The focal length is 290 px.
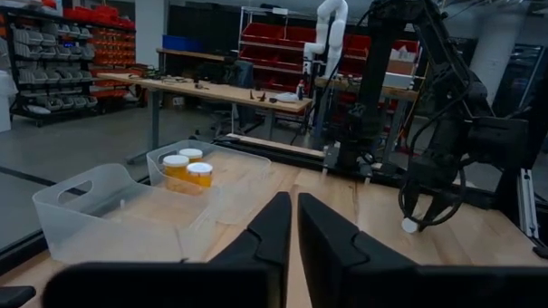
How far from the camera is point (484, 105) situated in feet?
1.630

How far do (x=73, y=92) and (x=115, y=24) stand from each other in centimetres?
111.6

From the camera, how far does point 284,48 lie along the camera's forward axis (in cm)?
392.3

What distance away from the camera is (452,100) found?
500 millimetres

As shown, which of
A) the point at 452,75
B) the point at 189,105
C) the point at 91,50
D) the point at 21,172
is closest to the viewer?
the point at 452,75

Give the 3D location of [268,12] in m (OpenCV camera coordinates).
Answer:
(-0.080, -2.061, 4.271)

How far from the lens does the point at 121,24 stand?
4.165m

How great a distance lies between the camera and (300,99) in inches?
100.80

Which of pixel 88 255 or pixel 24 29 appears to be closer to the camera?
pixel 88 255

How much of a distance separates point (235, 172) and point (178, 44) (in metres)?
4.162

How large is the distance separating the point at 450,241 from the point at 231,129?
3.107 m

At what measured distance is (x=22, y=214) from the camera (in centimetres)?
177.2

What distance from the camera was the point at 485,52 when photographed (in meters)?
4.525

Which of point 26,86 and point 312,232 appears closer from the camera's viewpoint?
point 312,232

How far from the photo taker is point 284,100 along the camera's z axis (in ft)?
8.038

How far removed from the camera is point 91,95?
395.6 centimetres

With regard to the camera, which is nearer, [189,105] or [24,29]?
[24,29]

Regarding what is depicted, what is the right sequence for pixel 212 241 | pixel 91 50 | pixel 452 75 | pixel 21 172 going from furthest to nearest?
pixel 91 50 → pixel 21 172 → pixel 452 75 → pixel 212 241

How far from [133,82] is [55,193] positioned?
2.435 meters

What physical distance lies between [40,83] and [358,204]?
4104mm

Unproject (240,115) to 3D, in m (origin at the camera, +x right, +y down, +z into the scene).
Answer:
(-0.378, -0.432, 3.301)

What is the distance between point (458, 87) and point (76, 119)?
4352 millimetres

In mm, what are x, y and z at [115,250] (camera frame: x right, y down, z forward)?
(-181, 110, 329)
